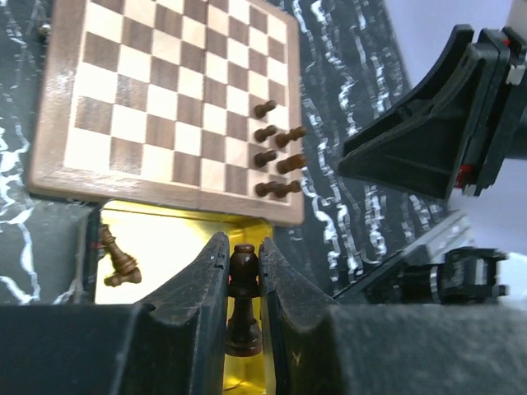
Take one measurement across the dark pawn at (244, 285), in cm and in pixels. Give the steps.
Physical size ~ 4.2 cm
Endpoints: (244, 243), (244, 356)
Apparent size = 356 - 243 = 113 px
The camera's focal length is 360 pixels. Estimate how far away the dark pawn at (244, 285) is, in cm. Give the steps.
Distance = focal length * physical size / apparent size = 360 * 4.2 / 113 = 13.4 cm
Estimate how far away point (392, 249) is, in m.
0.576
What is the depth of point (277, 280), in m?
0.095
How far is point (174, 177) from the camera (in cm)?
33.4
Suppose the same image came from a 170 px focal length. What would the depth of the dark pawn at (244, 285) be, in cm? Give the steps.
Distance = focal length * physical size / apparent size = 170 * 4.2 / 113 = 6.3 cm
